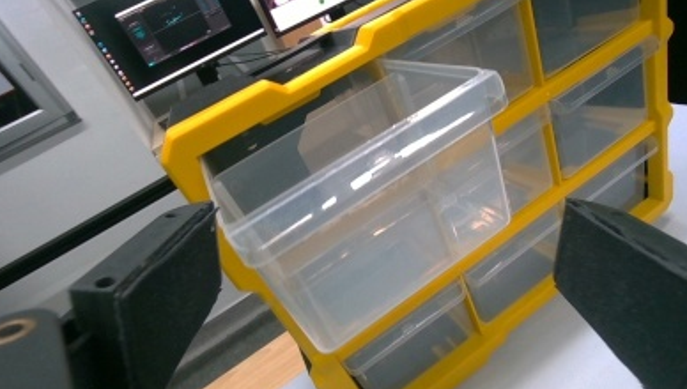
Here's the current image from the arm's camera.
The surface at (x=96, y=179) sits 122.2 cm from the camera.
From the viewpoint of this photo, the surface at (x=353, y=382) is 30.0 cm away.
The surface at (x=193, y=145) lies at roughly 20.0 cm from the camera.
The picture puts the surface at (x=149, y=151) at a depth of 125.7 cm.
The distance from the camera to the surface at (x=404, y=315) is 30.5 cm.
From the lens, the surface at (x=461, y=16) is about 24.2 cm away.
